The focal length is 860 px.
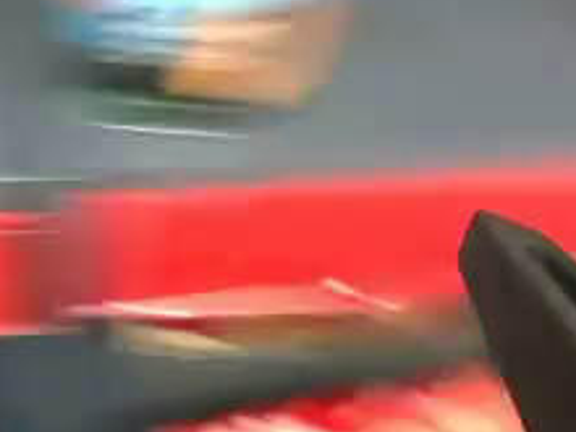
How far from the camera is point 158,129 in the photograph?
0.903ft

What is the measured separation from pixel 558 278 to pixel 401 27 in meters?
0.228

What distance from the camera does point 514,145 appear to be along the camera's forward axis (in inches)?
11.98

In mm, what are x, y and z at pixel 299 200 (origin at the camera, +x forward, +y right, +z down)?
(273, 2, -5)

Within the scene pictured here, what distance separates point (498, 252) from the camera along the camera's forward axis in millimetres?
125

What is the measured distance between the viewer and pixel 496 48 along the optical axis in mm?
336

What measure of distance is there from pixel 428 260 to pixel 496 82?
7.1 cm

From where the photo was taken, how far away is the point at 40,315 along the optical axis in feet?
0.850

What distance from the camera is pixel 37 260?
9.94 inches

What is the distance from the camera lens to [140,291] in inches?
10.68

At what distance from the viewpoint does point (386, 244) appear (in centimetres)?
28.9

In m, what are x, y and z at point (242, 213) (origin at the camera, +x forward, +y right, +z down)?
(0.269, -0.015, -0.001)

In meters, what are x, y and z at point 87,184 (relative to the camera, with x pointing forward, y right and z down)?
(0.255, -0.060, -0.010)

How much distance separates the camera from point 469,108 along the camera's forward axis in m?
0.312

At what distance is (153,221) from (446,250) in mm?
96
